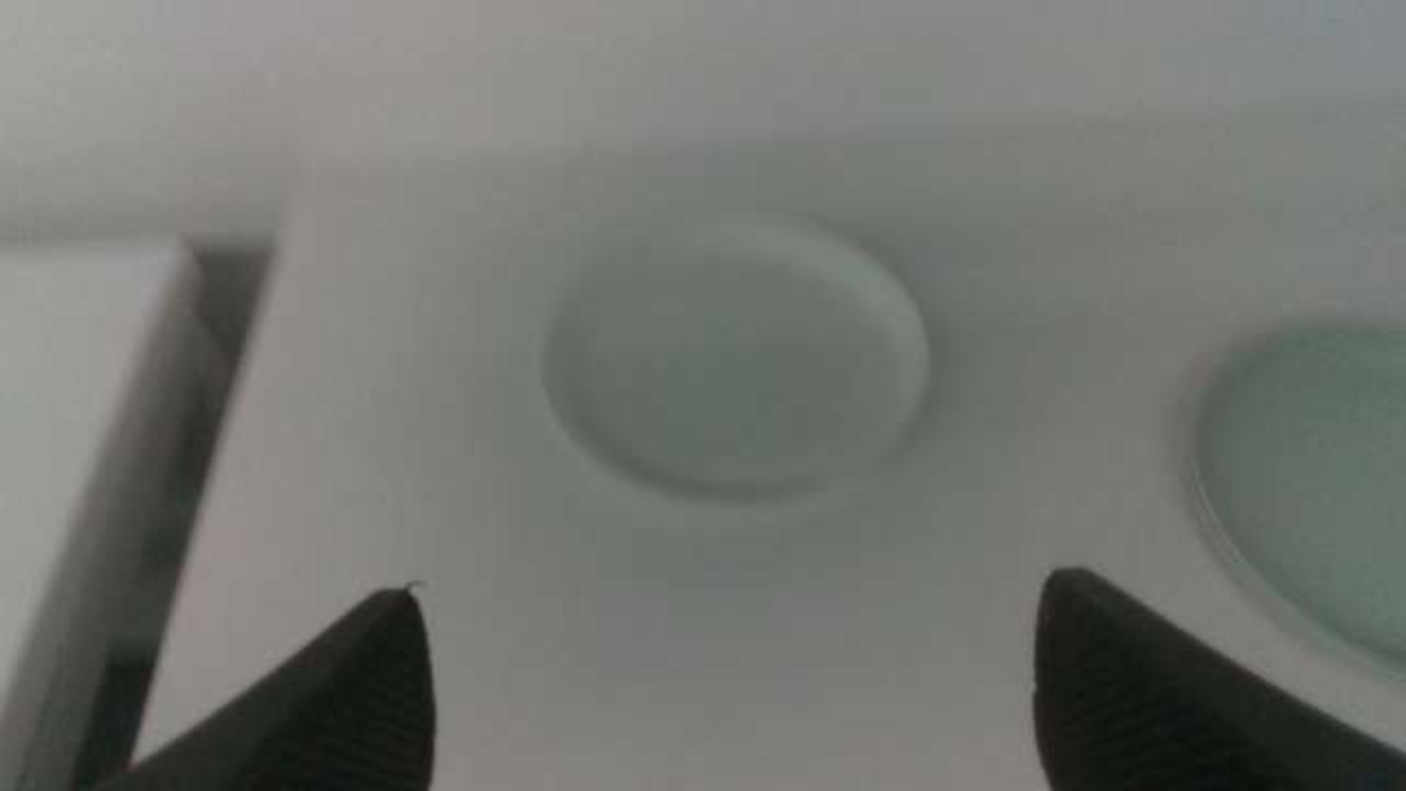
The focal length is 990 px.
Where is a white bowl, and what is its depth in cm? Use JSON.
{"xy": [739, 352], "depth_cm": 48.8}
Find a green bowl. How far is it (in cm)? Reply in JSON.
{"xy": [1317, 495], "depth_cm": 42.4}
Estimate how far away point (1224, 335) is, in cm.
48.3
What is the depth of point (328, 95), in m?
0.56
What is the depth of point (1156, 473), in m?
0.44
